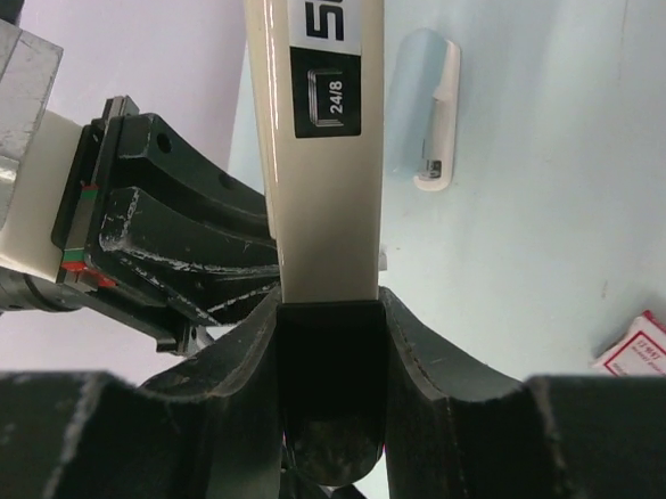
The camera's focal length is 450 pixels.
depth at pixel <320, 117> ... 9.7 centimeters.
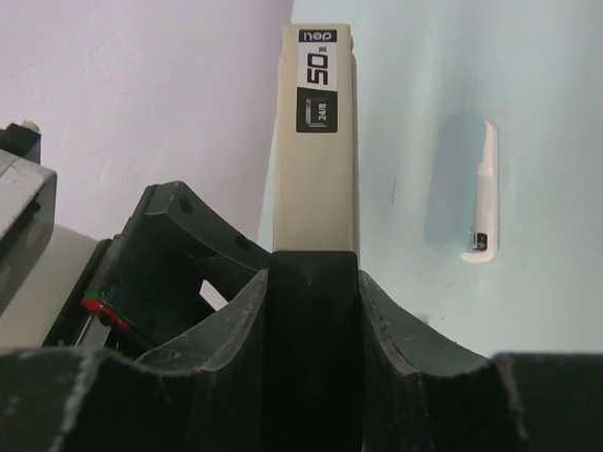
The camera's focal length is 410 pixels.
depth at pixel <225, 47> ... 56.9 centimeters.
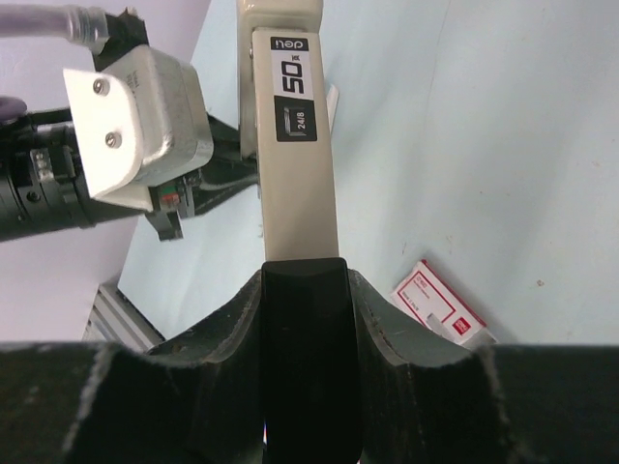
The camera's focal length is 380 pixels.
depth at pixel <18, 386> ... 3.2 centimeters.
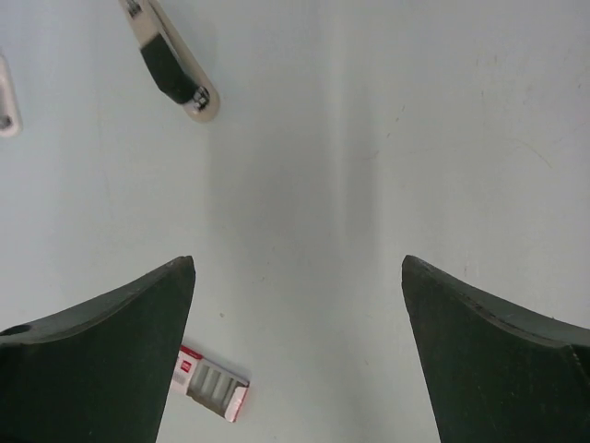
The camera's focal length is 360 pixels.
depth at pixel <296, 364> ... 33.1 centimeters.
